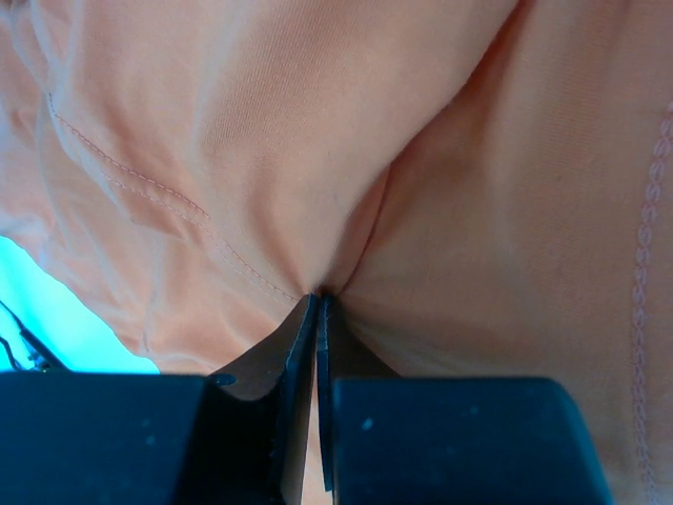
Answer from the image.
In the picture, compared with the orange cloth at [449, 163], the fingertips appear lower.
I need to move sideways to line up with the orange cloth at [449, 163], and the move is 3.3 centimetres to the right.
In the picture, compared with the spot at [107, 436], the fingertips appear higher.
